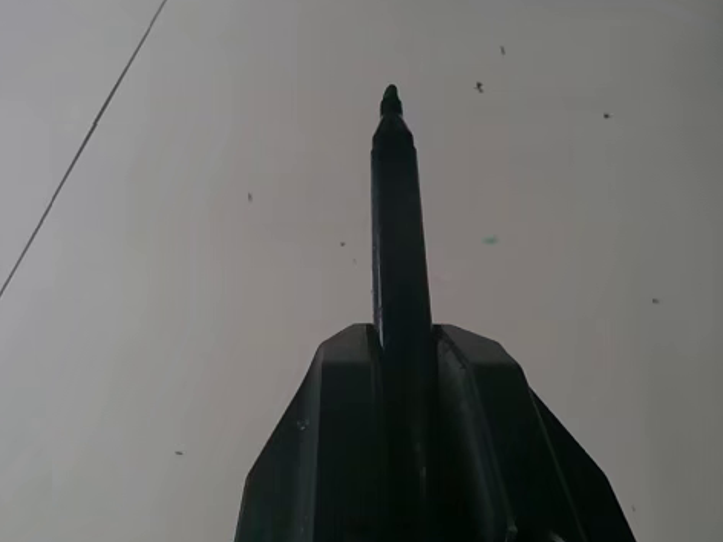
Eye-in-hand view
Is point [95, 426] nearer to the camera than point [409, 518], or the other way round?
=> Point [409, 518].
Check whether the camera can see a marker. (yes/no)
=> Yes.
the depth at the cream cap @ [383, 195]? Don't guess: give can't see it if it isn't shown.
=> can't see it
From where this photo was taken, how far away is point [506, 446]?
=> 6.4 cm.
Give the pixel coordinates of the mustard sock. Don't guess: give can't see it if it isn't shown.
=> can't see it
